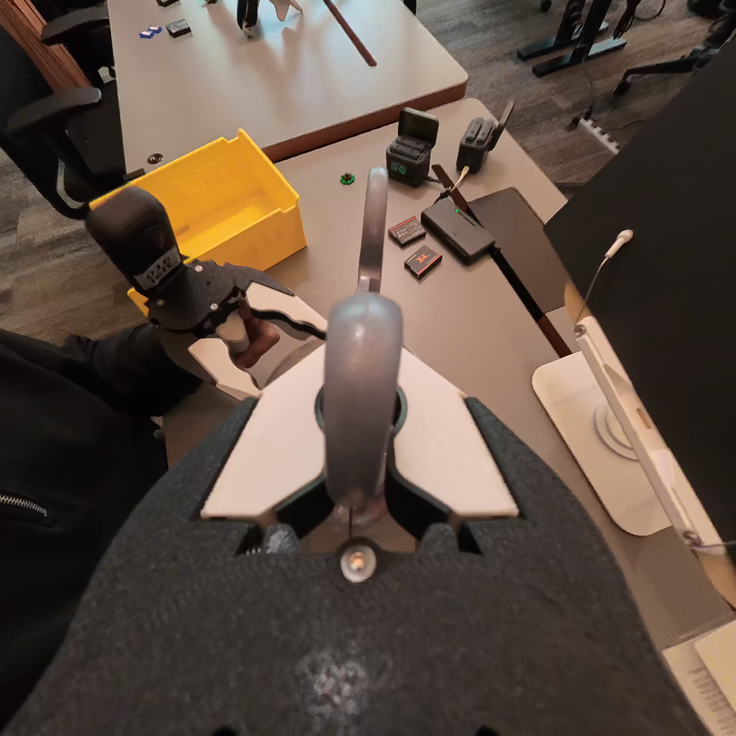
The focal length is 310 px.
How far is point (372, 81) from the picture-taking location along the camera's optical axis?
0.689 m

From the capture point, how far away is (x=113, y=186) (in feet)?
3.058

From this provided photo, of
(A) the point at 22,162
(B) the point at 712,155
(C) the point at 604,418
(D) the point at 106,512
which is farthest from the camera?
(A) the point at 22,162

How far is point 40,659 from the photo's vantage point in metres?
0.252

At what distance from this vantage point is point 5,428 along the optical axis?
0.938 ft

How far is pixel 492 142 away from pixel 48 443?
29.40 inches

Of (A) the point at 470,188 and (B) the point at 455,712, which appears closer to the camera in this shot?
(B) the point at 455,712

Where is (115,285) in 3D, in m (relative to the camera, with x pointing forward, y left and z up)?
(1.484, 1.215, 0.399)

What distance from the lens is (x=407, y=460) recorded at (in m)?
0.075

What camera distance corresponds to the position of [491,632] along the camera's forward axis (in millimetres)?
44

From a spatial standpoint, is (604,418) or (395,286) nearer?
(604,418)

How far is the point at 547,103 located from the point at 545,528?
2.412 metres

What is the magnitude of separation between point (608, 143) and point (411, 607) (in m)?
2.214

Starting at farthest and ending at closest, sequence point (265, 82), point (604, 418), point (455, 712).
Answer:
point (265, 82), point (604, 418), point (455, 712)

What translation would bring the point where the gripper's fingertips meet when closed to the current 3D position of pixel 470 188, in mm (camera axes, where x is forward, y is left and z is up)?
(424, -192, 321)

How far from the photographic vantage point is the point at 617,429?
39.3 centimetres

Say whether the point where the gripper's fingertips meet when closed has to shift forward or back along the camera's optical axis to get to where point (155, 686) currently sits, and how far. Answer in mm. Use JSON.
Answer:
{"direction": "back", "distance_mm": 113}

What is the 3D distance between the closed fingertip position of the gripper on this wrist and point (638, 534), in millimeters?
427

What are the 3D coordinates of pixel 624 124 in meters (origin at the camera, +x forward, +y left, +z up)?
(1.595, -1.324, 1.259)

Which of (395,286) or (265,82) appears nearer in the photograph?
(395,286)

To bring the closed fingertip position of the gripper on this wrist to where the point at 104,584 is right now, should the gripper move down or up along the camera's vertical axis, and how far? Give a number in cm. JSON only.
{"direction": "down", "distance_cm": 5.2}

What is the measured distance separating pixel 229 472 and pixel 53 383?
16.64 inches

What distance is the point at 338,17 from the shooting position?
31.63 inches

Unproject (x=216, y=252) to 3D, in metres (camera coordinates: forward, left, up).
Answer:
(0.451, 0.221, 0.169)

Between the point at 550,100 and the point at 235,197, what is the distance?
2.032 m

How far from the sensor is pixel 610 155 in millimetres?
1520

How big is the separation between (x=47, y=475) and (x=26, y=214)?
2.323 m
